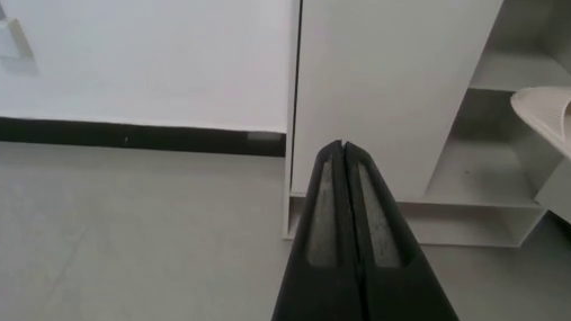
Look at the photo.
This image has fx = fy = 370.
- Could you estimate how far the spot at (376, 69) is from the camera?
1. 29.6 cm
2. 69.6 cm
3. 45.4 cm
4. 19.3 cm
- 3. 45.4 cm
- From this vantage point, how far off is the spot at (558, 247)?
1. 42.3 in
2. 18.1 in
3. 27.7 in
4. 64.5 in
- 3. 27.7 in
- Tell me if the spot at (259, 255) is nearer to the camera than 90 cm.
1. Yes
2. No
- 1. Yes
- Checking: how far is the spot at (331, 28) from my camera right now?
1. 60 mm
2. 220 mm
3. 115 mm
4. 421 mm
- 4. 421 mm
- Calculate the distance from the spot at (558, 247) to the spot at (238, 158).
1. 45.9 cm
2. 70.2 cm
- 2. 70.2 cm
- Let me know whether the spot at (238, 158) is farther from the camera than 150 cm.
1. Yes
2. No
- 2. No
